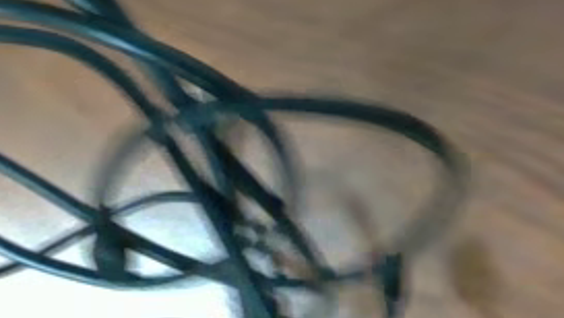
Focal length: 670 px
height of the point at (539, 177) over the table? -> About 0mm
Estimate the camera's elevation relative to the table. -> About 301mm
